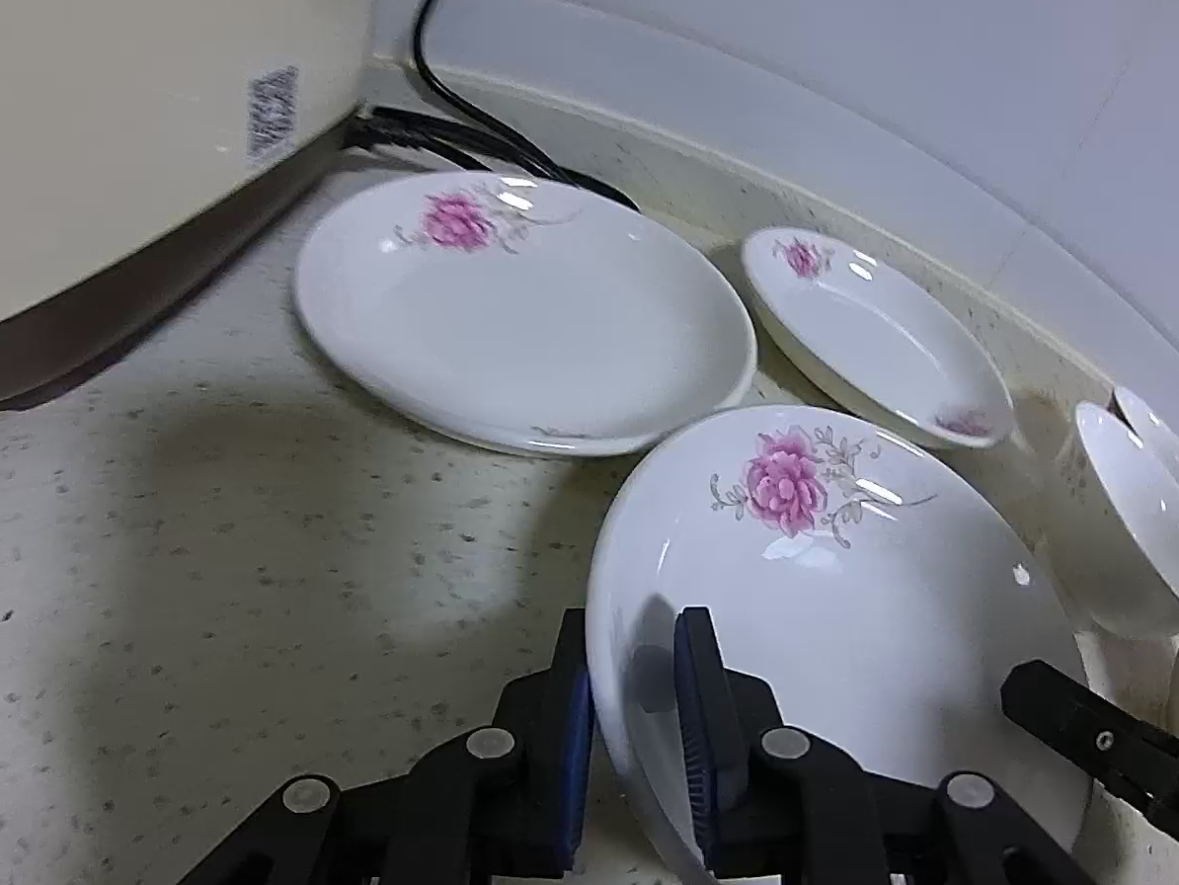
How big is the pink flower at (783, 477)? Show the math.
Physical span ≈ 2.8 cm
Opposite edges: (777, 436), (792, 536)
Span in pixels = √((792 - 777)² + (536 - 436)²) = 101 px
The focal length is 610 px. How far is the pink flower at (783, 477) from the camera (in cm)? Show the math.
Distance from the camera = focal length · physical span / span in pixels = 610 · 2.8 / 101 = 16.9 cm
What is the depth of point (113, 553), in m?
0.103
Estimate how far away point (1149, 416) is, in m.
0.269
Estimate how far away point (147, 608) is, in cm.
10.0
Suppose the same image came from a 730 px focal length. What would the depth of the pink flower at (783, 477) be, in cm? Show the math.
Distance from the camera = focal length · physical span / span in pixels = 730 · 2.8 / 101 = 20.2 cm
